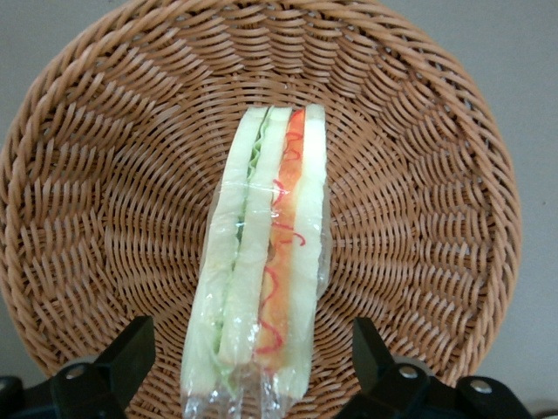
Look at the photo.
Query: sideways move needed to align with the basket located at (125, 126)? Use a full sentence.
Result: Taken left-right from the claw, the basket located at (125, 126) is located 8.6 centimetres left.
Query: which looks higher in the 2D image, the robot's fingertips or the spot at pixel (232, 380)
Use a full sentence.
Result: The robot's fingertips are higher in the 2D image.
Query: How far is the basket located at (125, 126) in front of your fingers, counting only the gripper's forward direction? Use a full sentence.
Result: The approach depth from the fingertips to the basket located at (125, 126) is about 6.6 centimetres.
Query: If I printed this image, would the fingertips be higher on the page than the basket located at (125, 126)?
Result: No.
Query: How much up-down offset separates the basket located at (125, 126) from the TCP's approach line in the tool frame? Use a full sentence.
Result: To bring the jaws onto the basket located at (125, 126) vertically in the wrist view, the gripper should travel 9.8 centimetres up.
